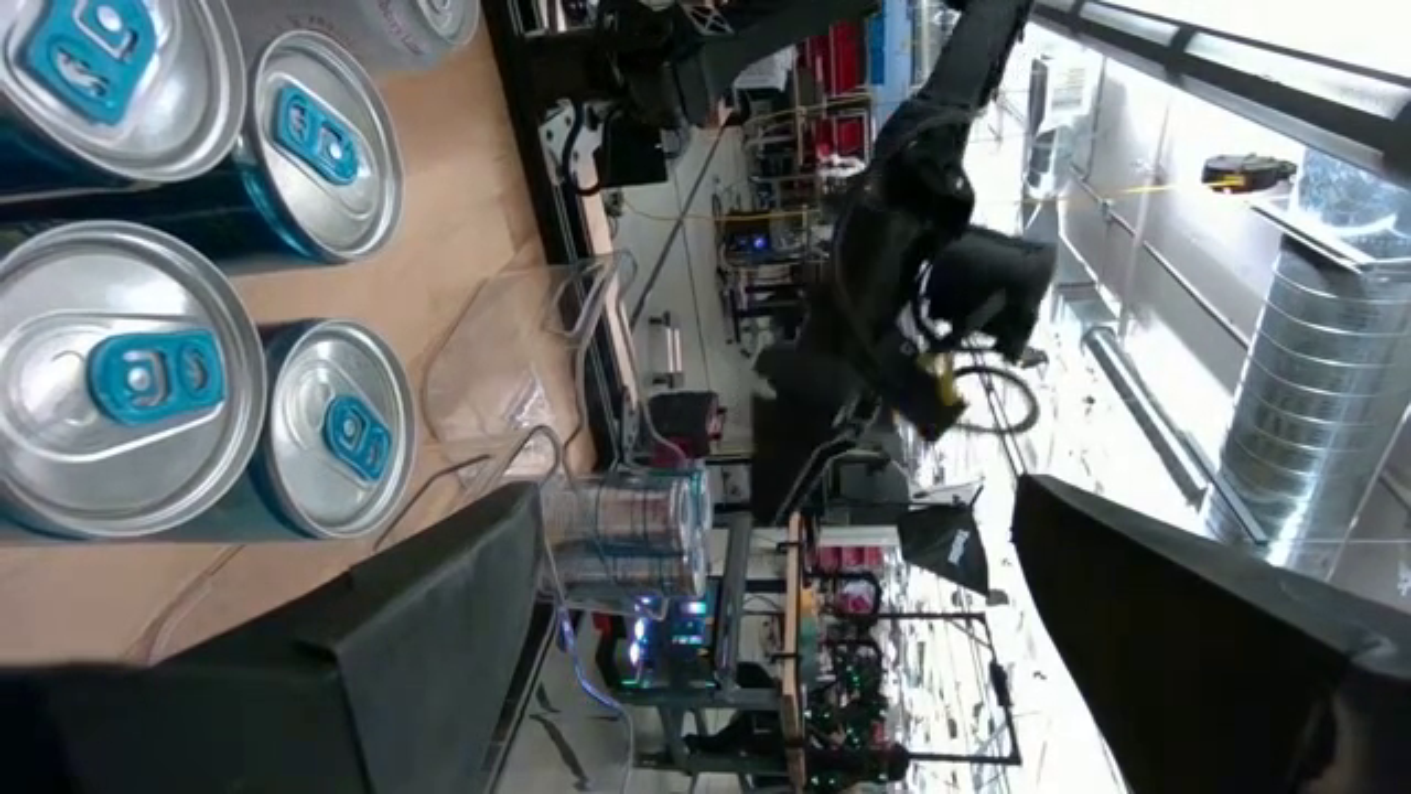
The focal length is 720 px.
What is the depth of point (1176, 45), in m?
2.080
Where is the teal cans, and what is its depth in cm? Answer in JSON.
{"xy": [133, 398], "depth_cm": 11.8}
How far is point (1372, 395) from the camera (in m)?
2.097
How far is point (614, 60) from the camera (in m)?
0.544
